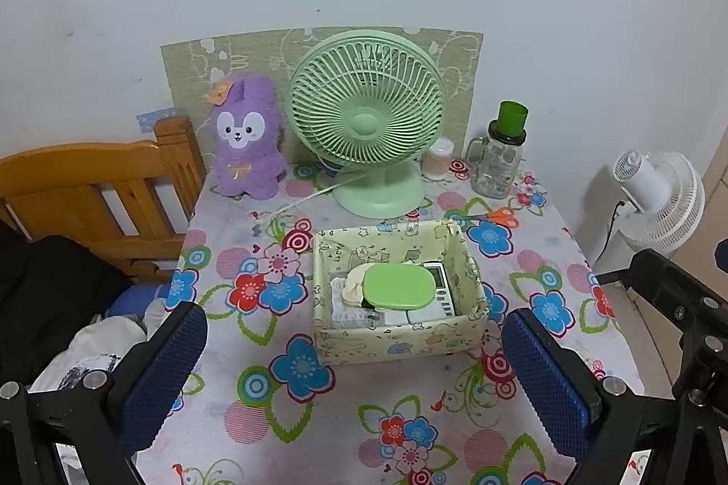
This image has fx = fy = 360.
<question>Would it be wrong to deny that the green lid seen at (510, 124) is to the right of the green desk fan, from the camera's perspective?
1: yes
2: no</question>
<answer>1: yes</answer>
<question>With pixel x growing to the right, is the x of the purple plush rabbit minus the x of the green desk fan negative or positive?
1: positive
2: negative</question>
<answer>2: negative</answer>
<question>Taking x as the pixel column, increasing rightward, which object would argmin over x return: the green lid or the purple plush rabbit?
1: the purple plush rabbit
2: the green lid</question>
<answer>1: the purple plush rabbit</answer>
